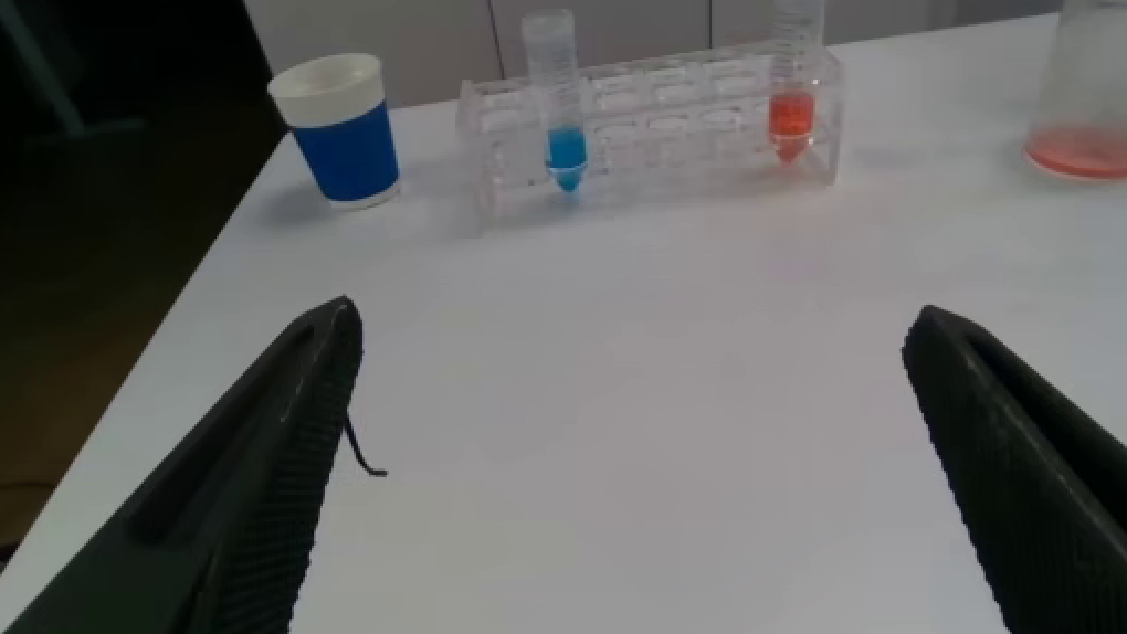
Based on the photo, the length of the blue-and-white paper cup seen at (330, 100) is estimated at 10.7 centimeters.
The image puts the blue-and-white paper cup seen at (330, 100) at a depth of 46.7 centimeters.
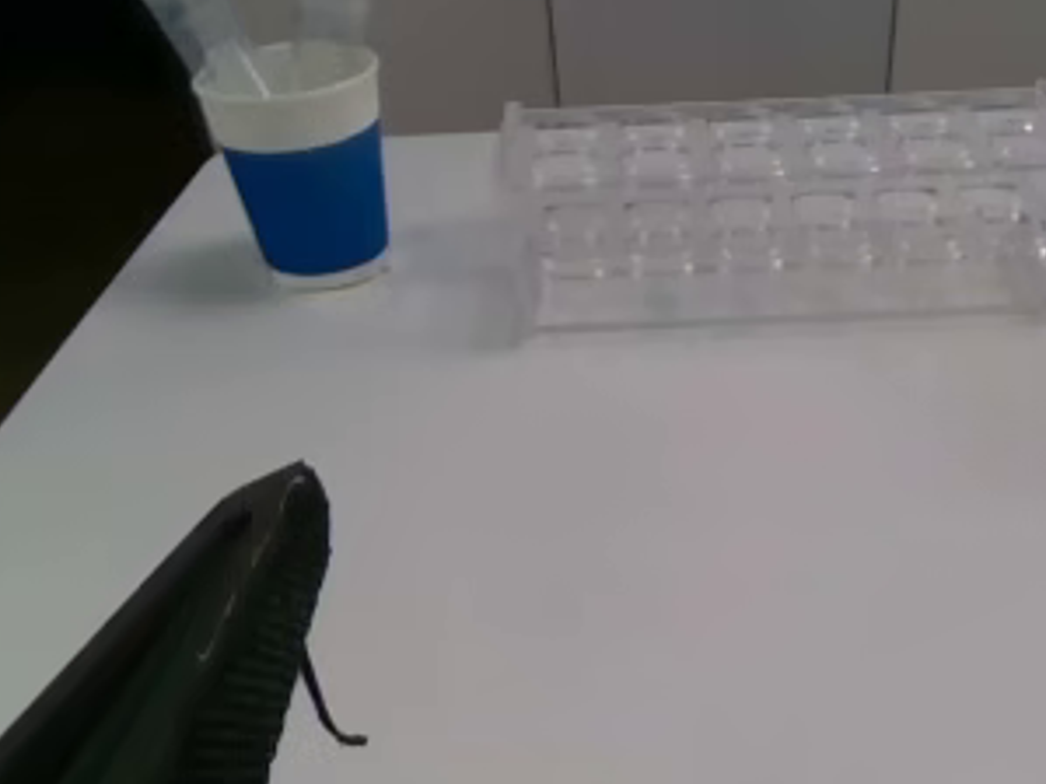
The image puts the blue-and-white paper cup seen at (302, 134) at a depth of 46.9 centimeters.
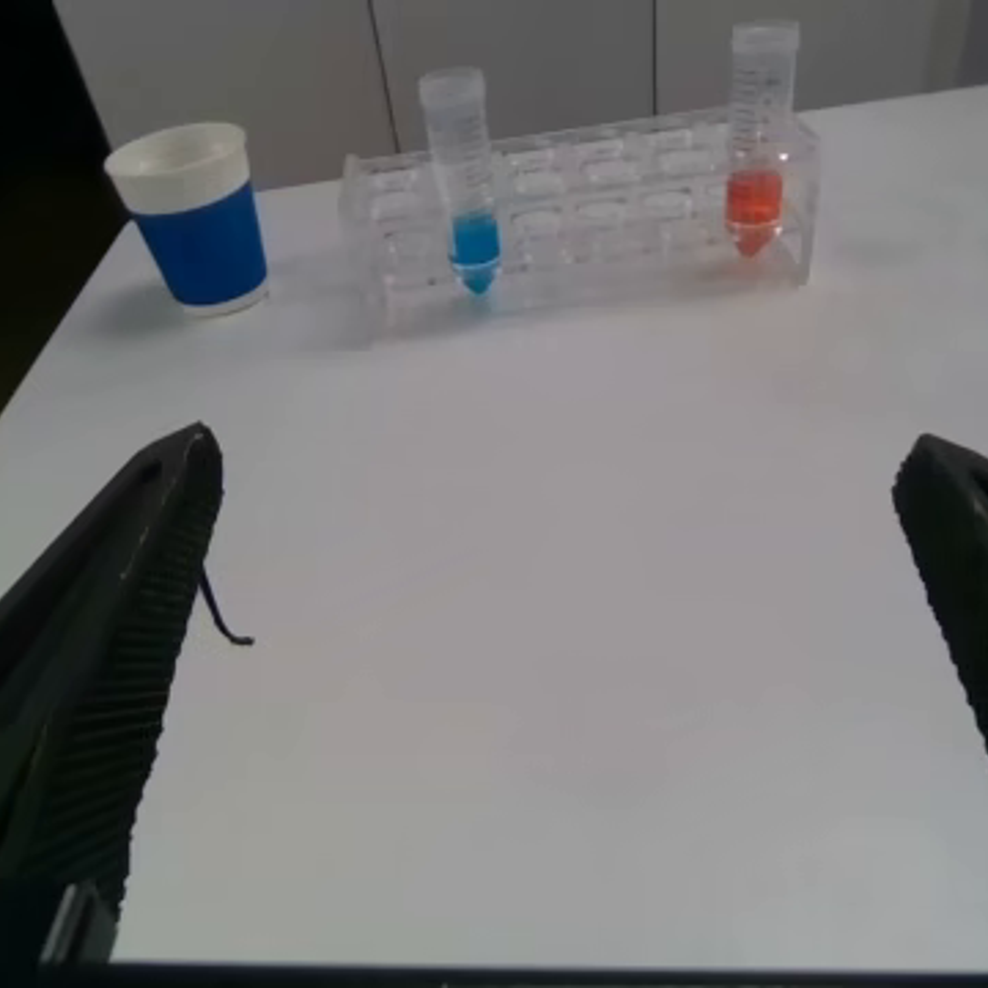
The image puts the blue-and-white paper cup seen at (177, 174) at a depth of 46.3 centimeters.
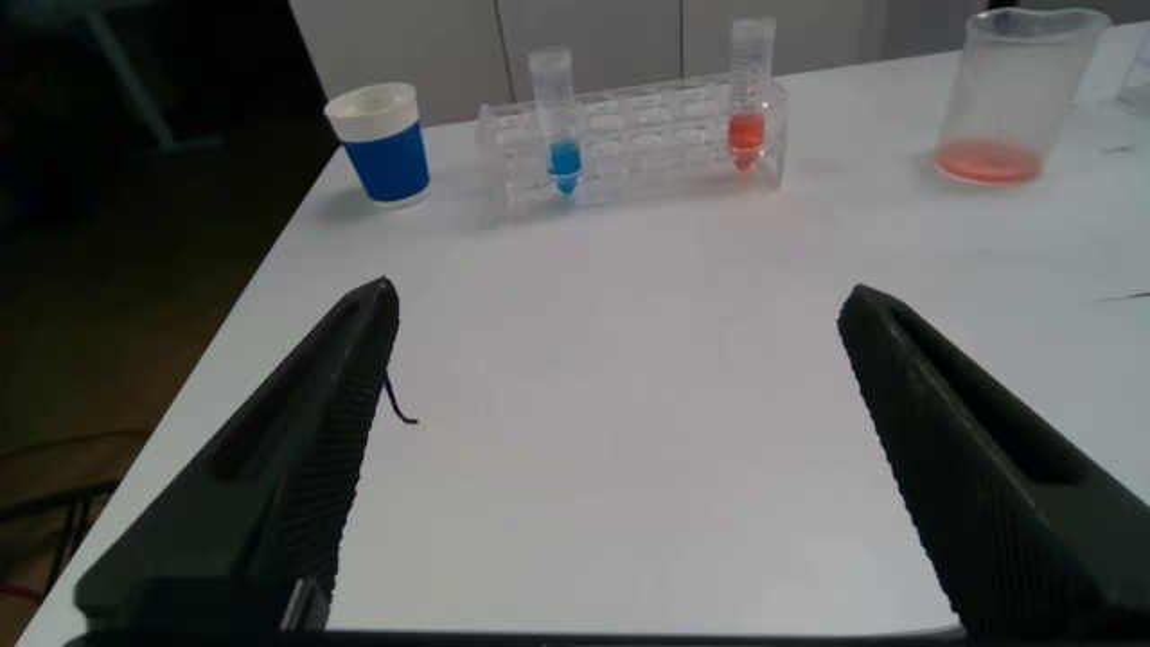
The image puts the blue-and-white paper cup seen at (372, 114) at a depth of 46.4 centimeters.
